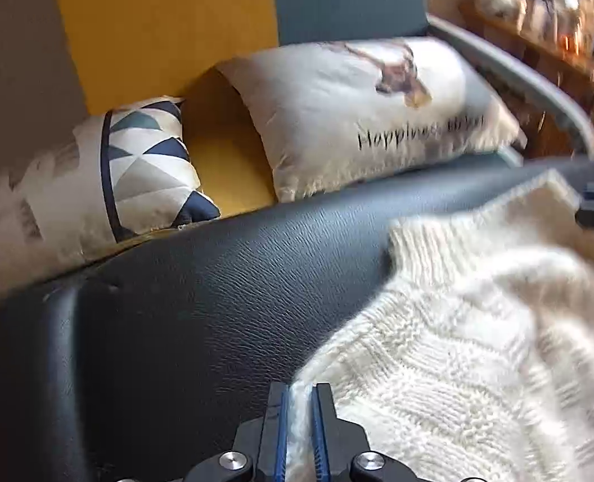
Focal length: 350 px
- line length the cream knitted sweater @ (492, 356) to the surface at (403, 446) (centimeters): 6.9
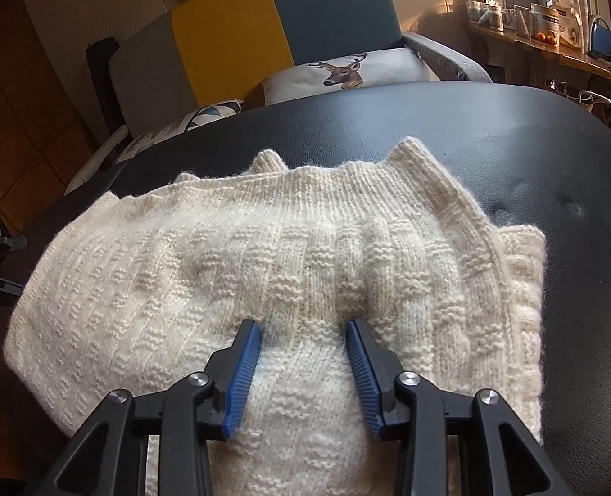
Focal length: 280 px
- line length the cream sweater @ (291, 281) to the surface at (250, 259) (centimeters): 2.6
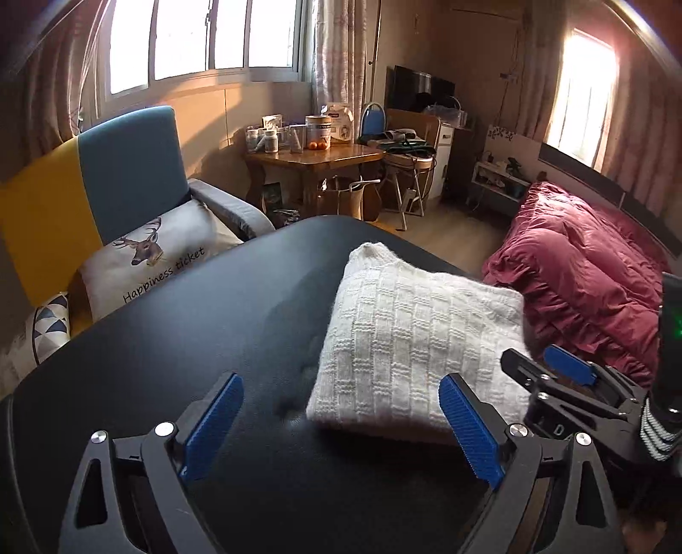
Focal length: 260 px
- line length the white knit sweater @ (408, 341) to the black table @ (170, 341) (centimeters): 32.6
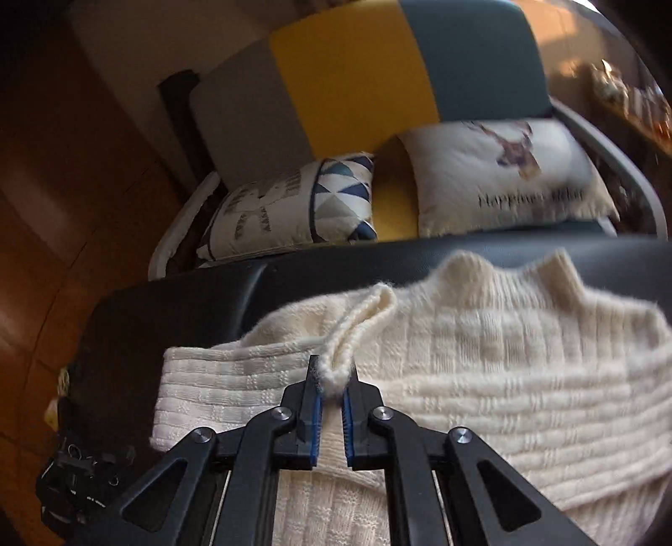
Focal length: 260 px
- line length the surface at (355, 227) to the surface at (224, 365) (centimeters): 40.9
